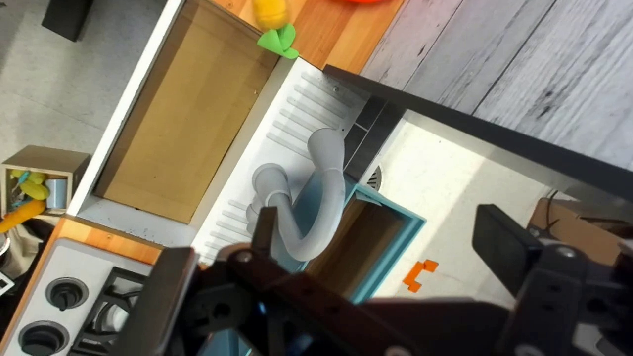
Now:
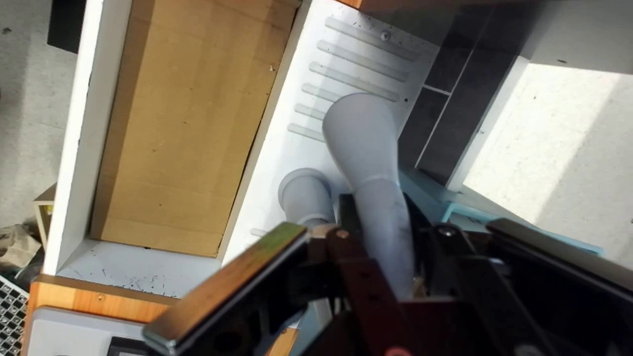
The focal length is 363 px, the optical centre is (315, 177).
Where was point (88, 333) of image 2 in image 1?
[95, 261]
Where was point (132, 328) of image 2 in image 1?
[129, 262]
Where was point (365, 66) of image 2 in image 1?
[321, 105]
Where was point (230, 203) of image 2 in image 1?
[207, 183]
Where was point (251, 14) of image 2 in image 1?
[248, 54]
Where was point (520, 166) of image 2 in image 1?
[426, 193]
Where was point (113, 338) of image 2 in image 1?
[114, 267]
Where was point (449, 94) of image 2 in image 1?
[367, 130]
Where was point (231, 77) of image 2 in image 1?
[226, 93]
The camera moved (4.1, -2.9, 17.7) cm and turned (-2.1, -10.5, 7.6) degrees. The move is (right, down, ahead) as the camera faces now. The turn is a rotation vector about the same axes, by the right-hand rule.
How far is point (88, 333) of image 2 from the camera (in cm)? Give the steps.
Match in image 1: (95, 261)
Lens distortion: small
Corrected for the turn = (95, 261) rotated by (2.1, 10.5, -7.6) degrees = (190, 262)
Parallax in x = 190 − 88 = 102 px
Pixels from centre = 190 − 315 = -125 px
Depth = (focal length × move right − pixels from centre × move ahead) / parallax = (363 × 4.1 − (-125) × 17.7) / 102 = (1488.3 − (-2212.5)) / 102 = 3700.8 / 102 = 36.3 cm
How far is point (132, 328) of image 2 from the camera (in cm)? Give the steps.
Match in image 1: (129, 262)
Lens distortion: small
Corrected for the turn = (129, 262) rotated by (2.1, 10.5, -7.6) degrees = (218, 261)
Parallax in x = 218 − 132 = 86 px
Pixels from centre = 218 − 315 = -97 px
Depth = (focal length × move right − pixels from centre × move ahead) / parallax = (363 × 4.1 − (-97) × 17.7) / 86 = (1488.3 − (-1716.9)) / 86 = 3205.2 / 86 = 37.3 cm
